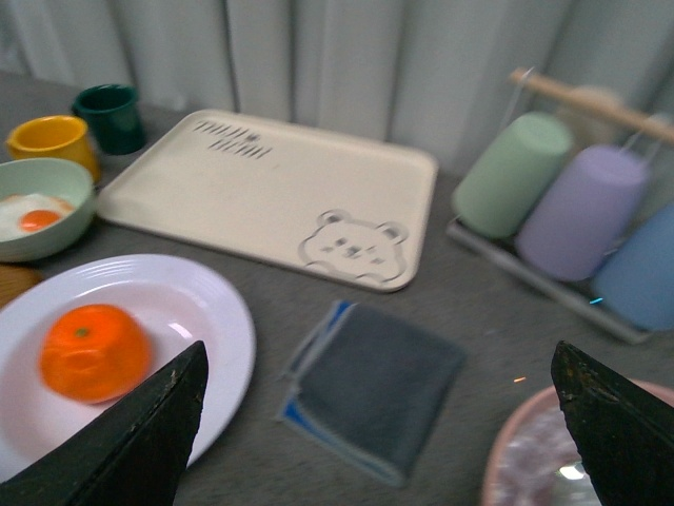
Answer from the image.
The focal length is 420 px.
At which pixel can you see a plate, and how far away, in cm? (205, 317), 38.3 centimeters
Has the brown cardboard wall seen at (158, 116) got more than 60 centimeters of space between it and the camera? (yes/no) Not in this picture.
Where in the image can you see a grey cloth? (374, 385)
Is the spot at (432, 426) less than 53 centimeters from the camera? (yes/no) Yes.
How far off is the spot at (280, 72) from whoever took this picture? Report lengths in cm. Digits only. 58.6
